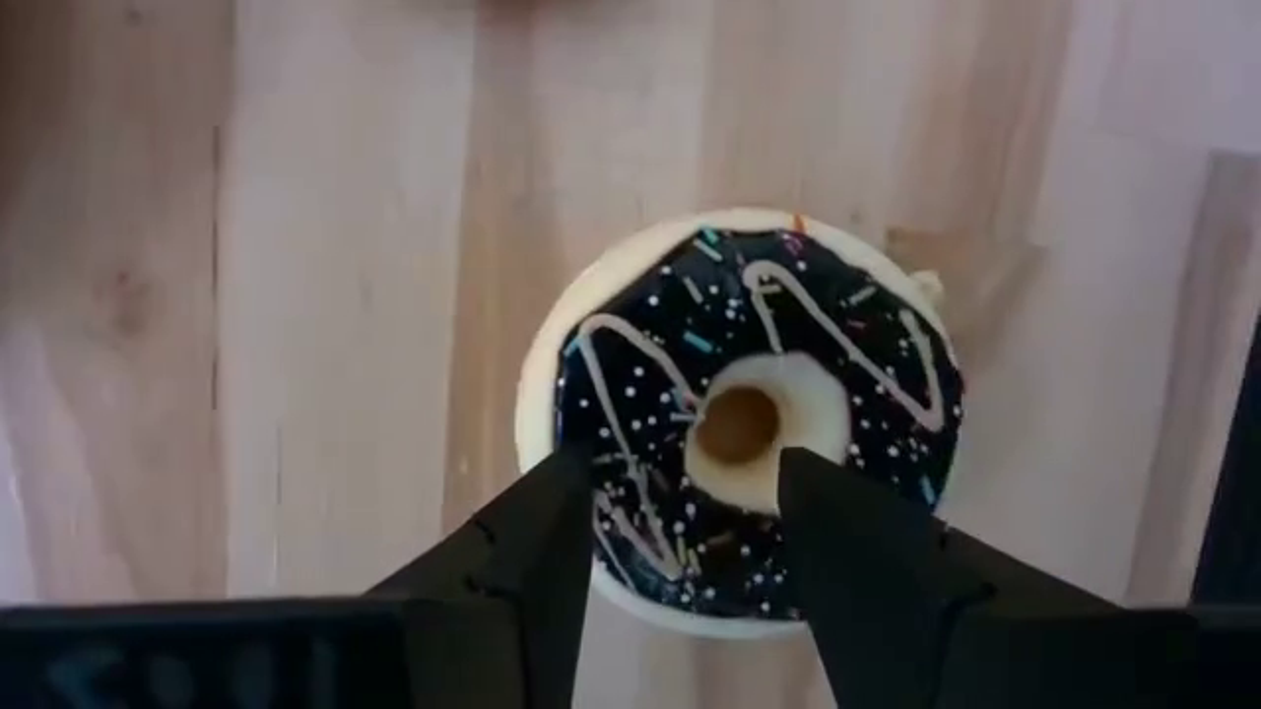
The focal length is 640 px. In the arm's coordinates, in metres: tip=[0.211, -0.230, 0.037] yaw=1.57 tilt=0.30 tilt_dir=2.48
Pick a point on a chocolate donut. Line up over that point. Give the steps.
Chocolate donut: at (759, 412)
Where the gripper would land: (676, 453)
Error right in the image ≈ 0.020 m
Error up in the image ≈ 0.006 m
Image right, in the arm's axes = (cos(yaw), sin(yaw)) = (cos(1.57), sin(1.57)) = (0.001, 1.000)
Image up, in the arm's axes = (-sin(yaw), cos(yaw)) = (-1.000, 0.001)
Move = error right · image right + error up · image up = 0.020 · (0.001, 1.000) + 0.006 · (-1.000, 0.001) = (-0.006, 0.020) m
Goal = tip + move = (0.211, -0.230) + (-0.006, 0.020) = (0.205, -0.210) m
Length of the move = √((-0.006)² + 0.020²) = 0.021 m
Lined up before moving (within 0.02 m)? 0.021 ≥ 0.02, so no
